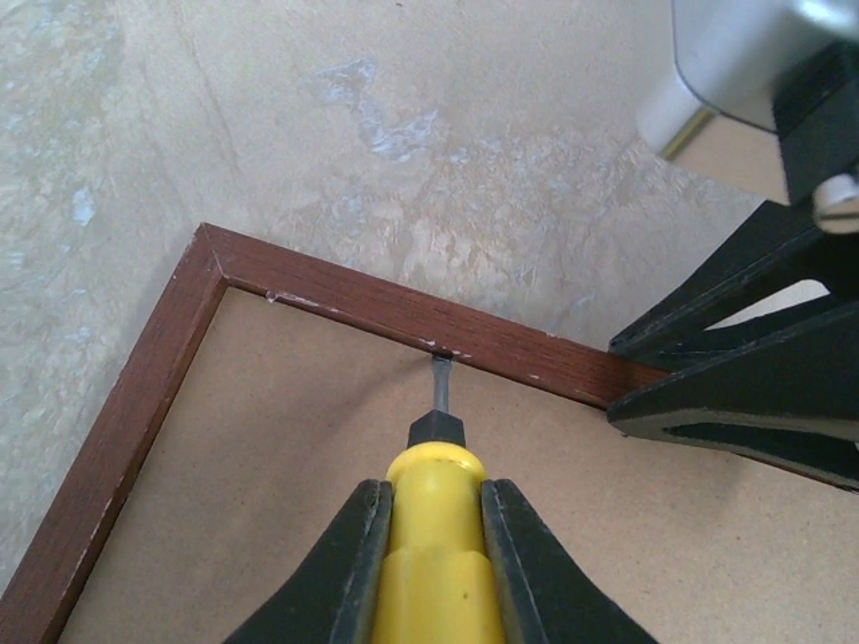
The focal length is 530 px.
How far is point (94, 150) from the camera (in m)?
0.204
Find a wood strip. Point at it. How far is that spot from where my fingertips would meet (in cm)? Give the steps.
Where the fingertips would meet: at (438, 509), depth ≈ 9.5 cm
Wood strip: at (577, 372), depth ≈ 15.7 cm
Ahead = object depth - fingertip depth = 15.7 - 9.5 = 6.2 cm
Right of the fingertips ≈ 4.3 cm
Down from the fingertips ≈ -1.9 cm
Total distance = sqrt(ahead^2 + right^2 + down^2) = sqrt(6.2^2 + 4.3^2 + (-1.9)^2) = 7.8 cm
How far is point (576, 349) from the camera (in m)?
0.159
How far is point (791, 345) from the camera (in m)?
0.100
